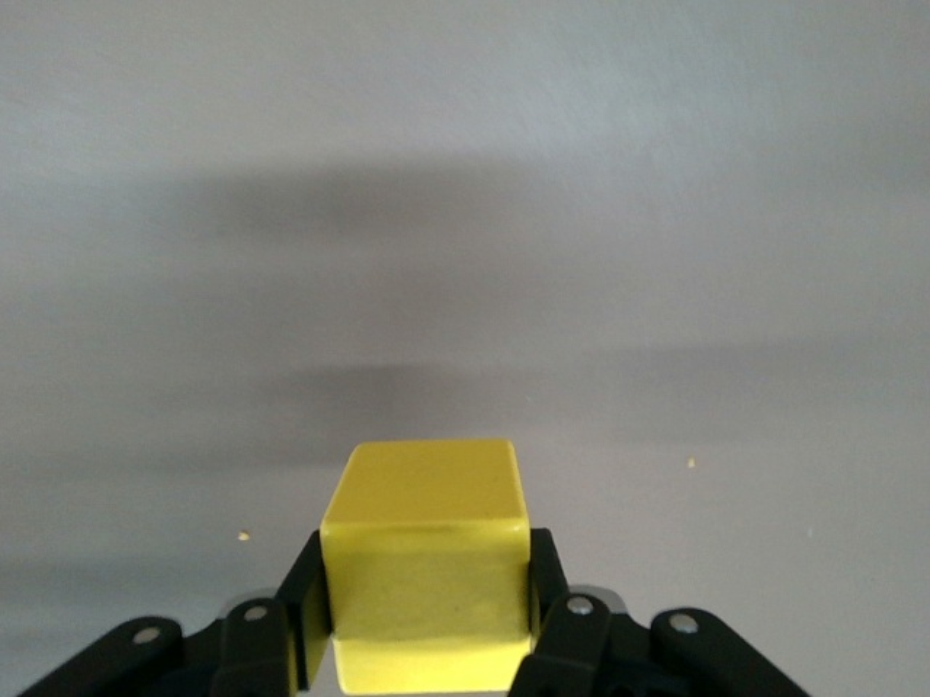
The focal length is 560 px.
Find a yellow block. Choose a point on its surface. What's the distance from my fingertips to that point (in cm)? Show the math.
Where the fingertips would meet: pixel (431, 555), depth ~ 16.4 cm
Yellow block: pixel (425, 530), depth ~ 13.1 cm
Forward = object depth - fingertip depth = 13.1 - 16.4 = -3.3 cm
Right of the fingertips ~ 0.1 cm
Down from the fingertips ~ -1.8 cm
Straight-line distance = sqrt(forward**2 + right**2 + down**2) = sqrt((-3.3)**2 + 0.1**2 + (-1.8)**2) = 3.8 cm
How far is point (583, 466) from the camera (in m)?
0.29
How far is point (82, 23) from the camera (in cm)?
22.6
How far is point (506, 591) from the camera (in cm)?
13.3
